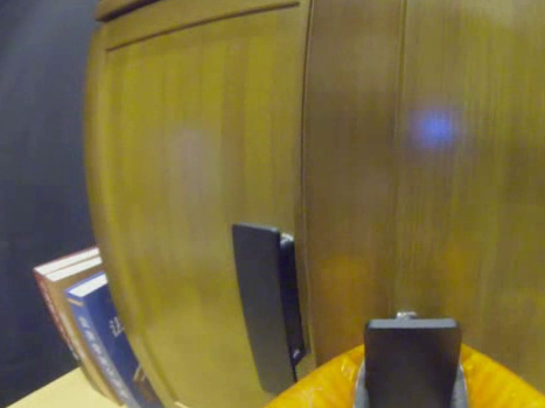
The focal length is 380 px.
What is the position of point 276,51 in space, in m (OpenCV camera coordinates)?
(-0.004, -0.101, 0.207)

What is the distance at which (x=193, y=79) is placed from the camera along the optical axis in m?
0.247

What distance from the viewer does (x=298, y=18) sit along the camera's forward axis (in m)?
0.195

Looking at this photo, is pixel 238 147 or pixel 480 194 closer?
pixel 480 194

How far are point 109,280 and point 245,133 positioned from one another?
0.855 ft

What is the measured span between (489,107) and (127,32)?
0.951ft

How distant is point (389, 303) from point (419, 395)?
7.2 centimetres

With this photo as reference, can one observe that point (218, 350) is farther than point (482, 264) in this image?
Yes

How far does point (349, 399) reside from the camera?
0.341 ft

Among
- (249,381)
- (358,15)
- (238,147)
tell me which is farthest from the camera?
(249,381)

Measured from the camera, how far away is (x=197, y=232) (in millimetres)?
276

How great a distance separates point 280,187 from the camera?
0.225 metres

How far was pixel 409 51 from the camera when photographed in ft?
0.506

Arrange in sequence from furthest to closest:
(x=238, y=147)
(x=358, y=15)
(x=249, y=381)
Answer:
(x=249, y=381) > (x=238, y=147) > (x=358, y=15)

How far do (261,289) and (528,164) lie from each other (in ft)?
0.536

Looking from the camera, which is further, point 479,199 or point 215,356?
point 215,356

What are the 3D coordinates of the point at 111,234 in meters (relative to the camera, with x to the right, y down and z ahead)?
(-0.165, 0.033, 0.348)

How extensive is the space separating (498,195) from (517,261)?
0.043 m

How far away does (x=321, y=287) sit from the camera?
183mm

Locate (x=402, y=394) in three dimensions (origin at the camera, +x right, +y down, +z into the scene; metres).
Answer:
(0.041, 0.079, 0.113)

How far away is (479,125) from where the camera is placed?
15.2 cm

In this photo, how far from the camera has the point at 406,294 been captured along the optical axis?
0.182m

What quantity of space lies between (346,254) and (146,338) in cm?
30.5
